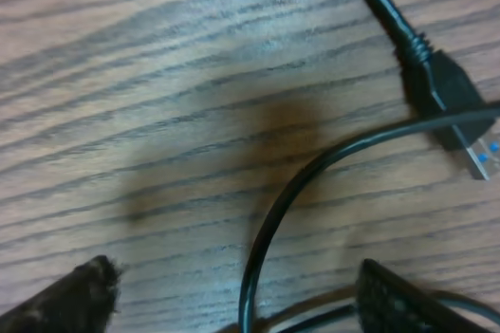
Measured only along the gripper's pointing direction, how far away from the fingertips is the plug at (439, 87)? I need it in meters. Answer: around 0.022 m
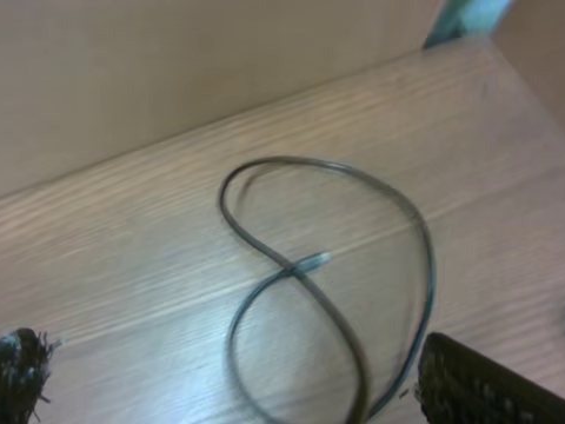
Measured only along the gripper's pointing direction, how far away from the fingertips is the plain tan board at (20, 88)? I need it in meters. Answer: around 0.210 m
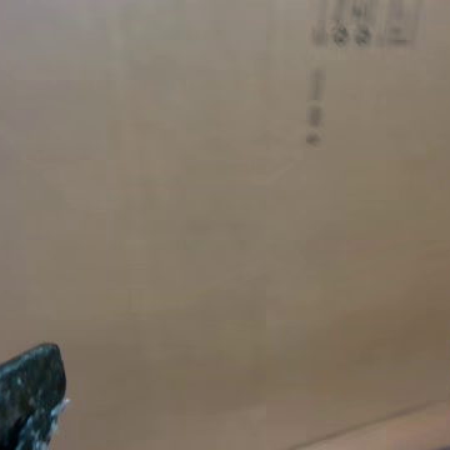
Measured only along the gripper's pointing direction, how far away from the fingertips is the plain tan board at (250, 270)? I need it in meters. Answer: around 0.342 m
